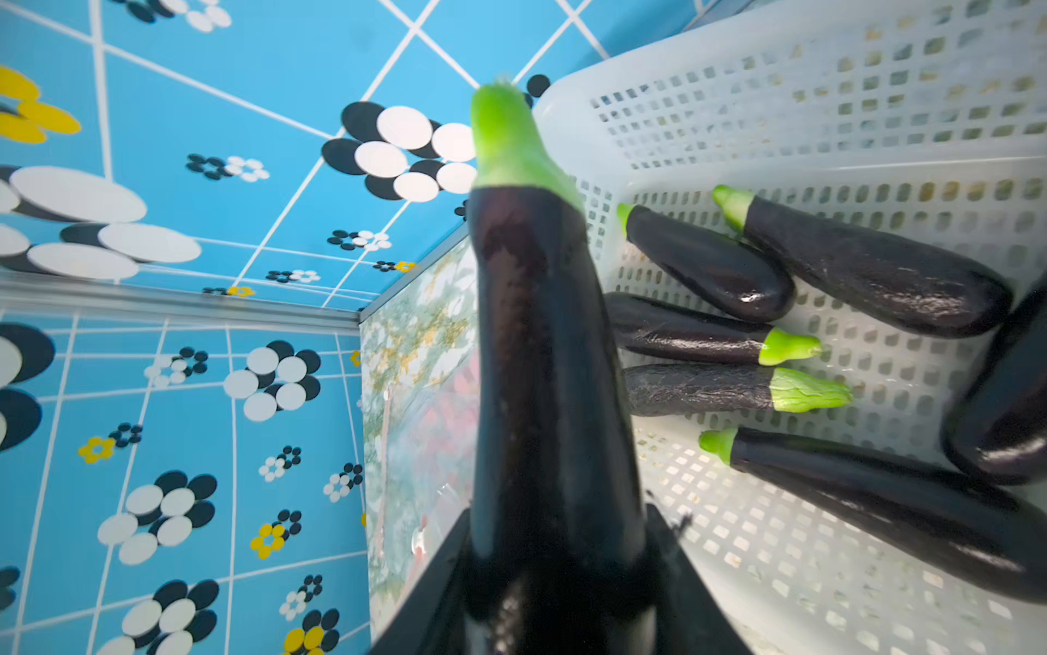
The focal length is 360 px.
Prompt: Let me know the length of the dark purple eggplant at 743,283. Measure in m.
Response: roughly 0.132 m

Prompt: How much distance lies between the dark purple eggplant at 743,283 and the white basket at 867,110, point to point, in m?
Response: roughly 0.104 m

